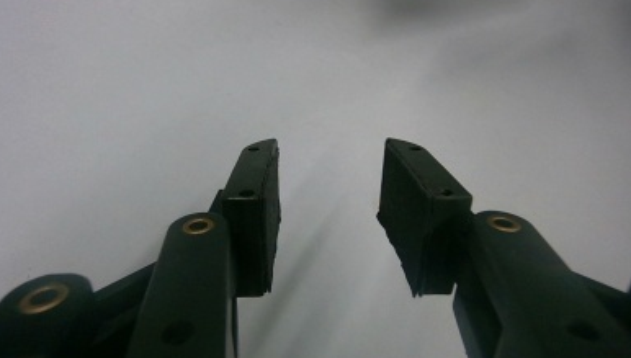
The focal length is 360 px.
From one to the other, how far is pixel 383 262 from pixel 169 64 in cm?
14.1

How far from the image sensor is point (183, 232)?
0.243 ft

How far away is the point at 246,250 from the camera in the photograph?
8.2 centimetres

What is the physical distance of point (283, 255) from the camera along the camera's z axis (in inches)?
5.55

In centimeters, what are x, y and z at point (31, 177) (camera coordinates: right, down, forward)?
(-10.9, -0.1, 13.4)

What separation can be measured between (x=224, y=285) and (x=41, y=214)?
0.108 metres

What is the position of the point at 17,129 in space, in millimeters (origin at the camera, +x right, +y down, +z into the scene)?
(-122, -20, 142)

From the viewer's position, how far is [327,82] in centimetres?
19.7

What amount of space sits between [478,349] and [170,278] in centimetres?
6.0

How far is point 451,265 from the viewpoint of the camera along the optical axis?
0.083 metres

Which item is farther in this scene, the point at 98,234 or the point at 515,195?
the point at 515,195

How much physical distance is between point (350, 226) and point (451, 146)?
0.262ft

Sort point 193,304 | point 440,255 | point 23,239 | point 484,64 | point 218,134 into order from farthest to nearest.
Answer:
point 484,64, point 218,134, point 23,239, point 440,255, point 193,304

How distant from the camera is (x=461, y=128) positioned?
20.2 centimetres

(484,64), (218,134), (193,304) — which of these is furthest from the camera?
(484,64)

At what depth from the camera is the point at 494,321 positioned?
65 millimetres

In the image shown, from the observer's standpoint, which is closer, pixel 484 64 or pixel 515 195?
pixel 515 195

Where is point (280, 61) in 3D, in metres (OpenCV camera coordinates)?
(-0.020, -0.065, 0.197)

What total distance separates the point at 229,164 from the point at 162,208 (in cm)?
3.4

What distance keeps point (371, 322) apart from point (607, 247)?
0.137 m

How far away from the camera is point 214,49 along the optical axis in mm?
190

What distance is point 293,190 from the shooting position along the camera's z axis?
6.19 inches

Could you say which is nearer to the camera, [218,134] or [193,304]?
[193,304]
